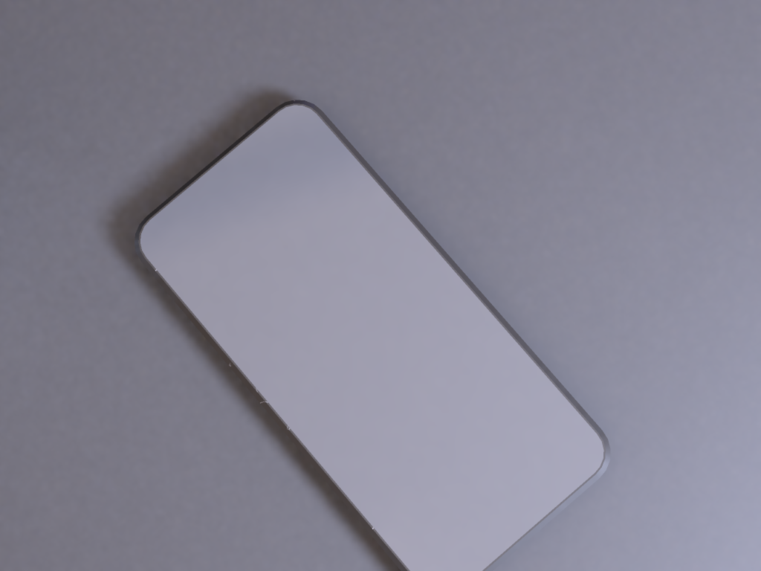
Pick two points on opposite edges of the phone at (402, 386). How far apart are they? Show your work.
Real span ≈ 14.1 cm
Endpoints: (209, 163), (532, 536)
Apparent span = √((532 − 209)² + (536 − 163)²) = 493 px
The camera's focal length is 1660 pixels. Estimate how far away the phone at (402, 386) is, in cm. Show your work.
Distance = focal length × real span ÷ apparent span = 1660 × 14.1 ÷ 493 = 47.5 cm
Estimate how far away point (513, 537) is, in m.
0.461
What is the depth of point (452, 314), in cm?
47.1
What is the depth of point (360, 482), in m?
0.466
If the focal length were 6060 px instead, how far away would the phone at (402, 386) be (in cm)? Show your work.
Distance = focal length × real span ÷ apparent span = 6060 × 14.1 ÷ 493 = 173.3 cm
